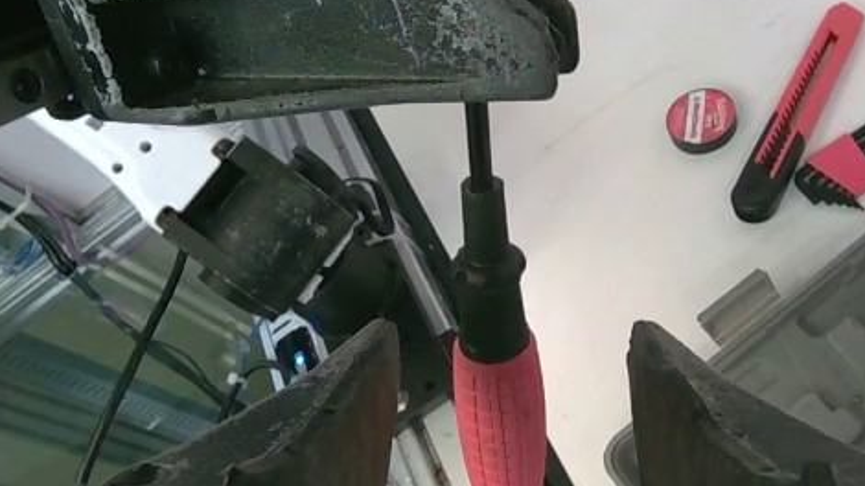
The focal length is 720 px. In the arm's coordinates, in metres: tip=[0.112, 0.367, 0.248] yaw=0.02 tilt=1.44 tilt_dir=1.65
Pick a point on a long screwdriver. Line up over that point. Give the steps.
Long screwdriver: pixel (497, 358)
Going straight down, the gripper lands at: (537, 355)
Offset right in the image ~ -0.008 m
Offset up in the image ~ 0.000 m
Image right, in the arm's axes = (cos(yaw), sin(yaw)) = (cos(0.02), sin(0.02)) = (1.000, 0.020)
Image up, in the arm's axes = (-sin(yaw), cos(yaw)) = (-0.020, 1.000)
Move = offset right * image right + offset up * image up = -0.008 * (1.000, 0.020) + 0.000 * (-0.020, 1.000) = (-0.008, 0.000) m
Goal = tip + move = (0.112, 0.367) + (-0.008, 0.000) = (0.104, 0.367) m
Distance to move = sqrt((-0.008)**2 + 0.000**2) = 0.008 m
Lined up already (within 0.02 m)? 0.008 < 0.02, so yes
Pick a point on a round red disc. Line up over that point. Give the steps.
Round red disc: pixel (702, 118)
Going straight down, the gripper lands at: (537, 355)
Offset right in the image ~ 0.025 m
Offset up in the image ~ 0.234 m
Image right, in the arm's axes = (cos(yaw), sin(yaw)) = (cos(0.02), sin(0.02)) = (1.000, 0.020)
Image up, in the arm's axes = (-sin(yaw), cos(yaw)) = (-0.020, 1.000)
Move = offset right * image right + offset up * image up = 0.025 * (1.000, 0.020) + 0.234 * (-0.020, 1.000) = (0.020, 0.235) m
Goal = tip + move = (0.112, 0.367) + (0.020, 0.235) = (0.132, 0.602) m
Distance to move = sqrt(0.020**2 + 0.235**2) = 0.236 m
Lined up already (within 0.02 m)? 0.236 >= 0.02, so no
